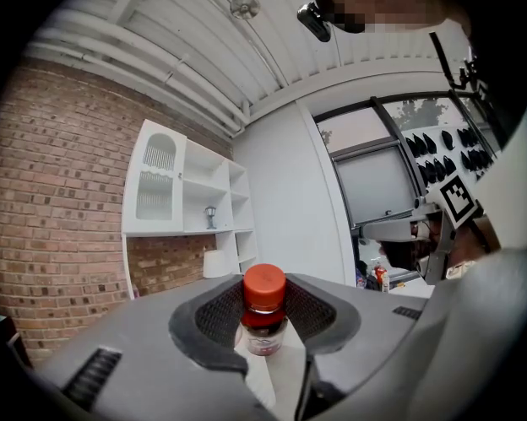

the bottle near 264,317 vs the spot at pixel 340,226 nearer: The bottle near 264,317.
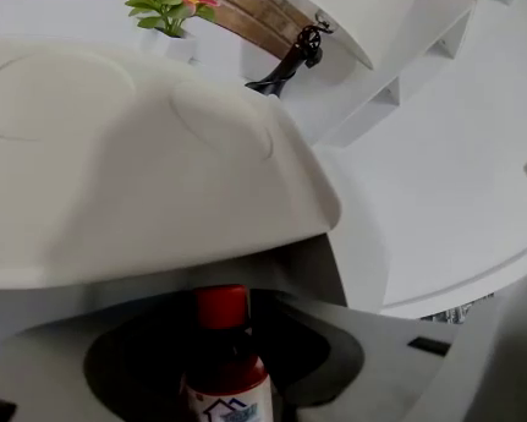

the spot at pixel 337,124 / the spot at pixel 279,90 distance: 15 centimetres.
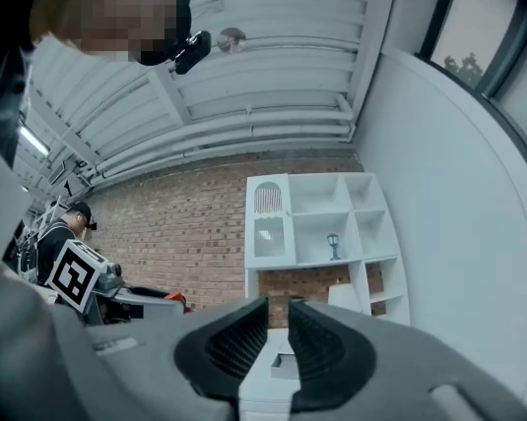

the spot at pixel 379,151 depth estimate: 111 centimetres.
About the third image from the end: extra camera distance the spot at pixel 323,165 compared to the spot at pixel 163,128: 54 centimetres.
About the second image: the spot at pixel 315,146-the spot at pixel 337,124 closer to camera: The spot at pixel 337,124.
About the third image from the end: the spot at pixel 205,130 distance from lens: 138 centimetres.
